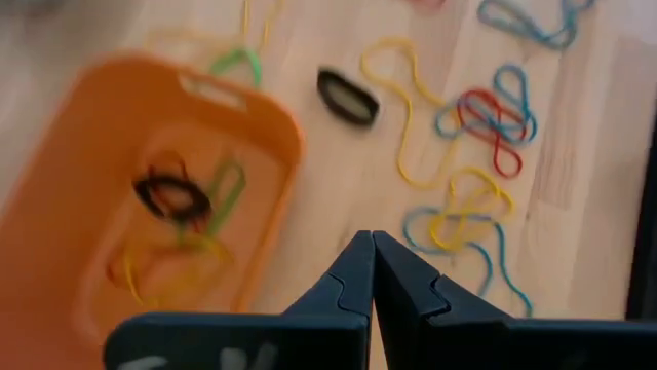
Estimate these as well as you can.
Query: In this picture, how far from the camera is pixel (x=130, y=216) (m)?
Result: The estimated depth of pixel (x=130, y=216) from the camera is 0.256 m.
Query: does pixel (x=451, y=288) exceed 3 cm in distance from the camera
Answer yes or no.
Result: yes
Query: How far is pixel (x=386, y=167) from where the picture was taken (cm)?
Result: In camera coordinates, pixel (x=386, y=167) has a depth of 27.4 cm.
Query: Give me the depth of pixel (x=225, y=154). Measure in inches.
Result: Pixel (x=225, y=154) has a depth from the camera of 10.6 in.
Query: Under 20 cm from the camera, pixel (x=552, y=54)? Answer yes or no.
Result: no
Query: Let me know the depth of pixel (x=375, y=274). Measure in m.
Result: Relative to the camera, pixel (x=375, y=274) sits at a depth of 0.084 m.
